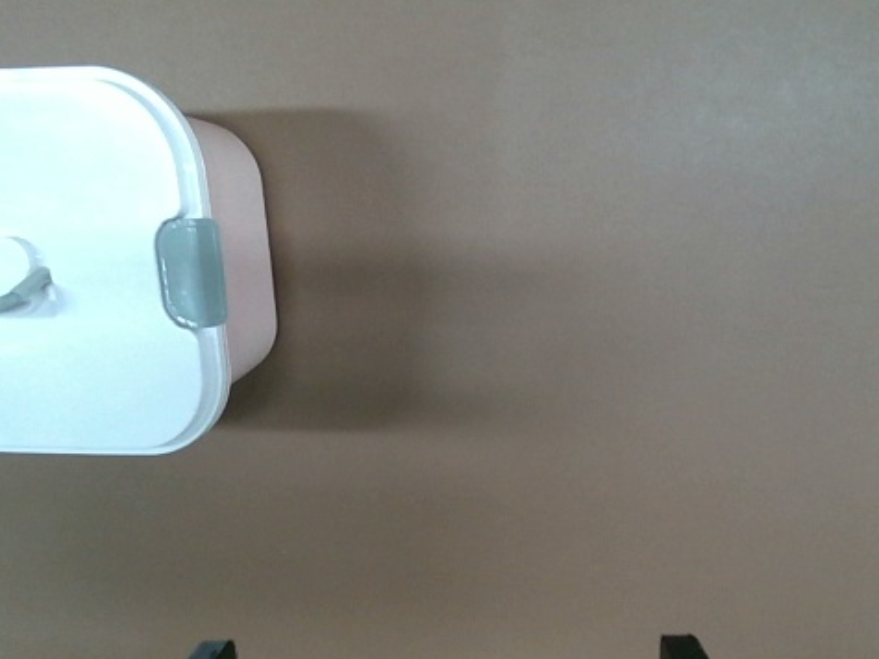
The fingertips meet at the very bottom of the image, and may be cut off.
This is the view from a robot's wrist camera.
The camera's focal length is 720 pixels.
> the move, not forward, that aims the claw at the lid seen at (x=63, y=295)?
Roughly 25.8 cm left and 8.5 cm up.
> Along the gripper's forward direction, how far do the fingertips have left to the lid seen at (x=63, y=295)?
That'd be 29.5 cm.
